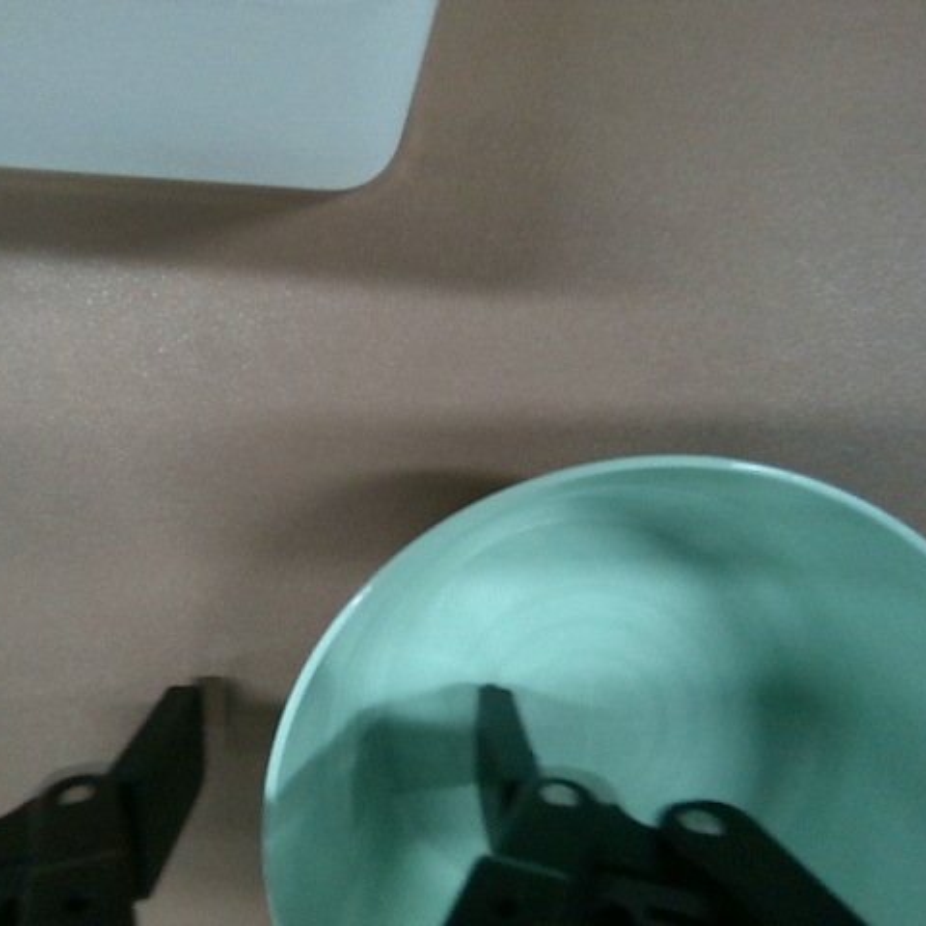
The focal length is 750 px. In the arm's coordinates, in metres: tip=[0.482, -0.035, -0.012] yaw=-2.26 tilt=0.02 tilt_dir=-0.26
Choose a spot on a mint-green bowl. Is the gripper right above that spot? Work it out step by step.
Mint-green bowl: pixel (707, 627)
Going straight down, the gripper lands at: (337, 753)
Offset right in the image: about 0.077 m
Offset up in the image: about 0.029 m
Image right, in the arm's axes = (cos(yaw), sin(yaw)) = (cos(-2.26), sin(-2.26)) = (-0.636, -0.772)
Image up, in the arm's axes = (-sin(yaw), cos(yaw)) = (0.772, -0.636)
Move = offset right * image right + offset up * image up = 0.077 * (-0.636, -0.772) + 0.029 * (0.772, -0.636) = (-0.027, -0.078) m
Goal = tip + move = (0.482, -0.035) + (-0.027, -0.078) = (0.455, -0.113) m
Length of the move = sqrt((-0.027)^2 + (-0.078)^2) = 0.083 m
Lined up (within 0.02 m)? 0.083 >= 0.02, so no
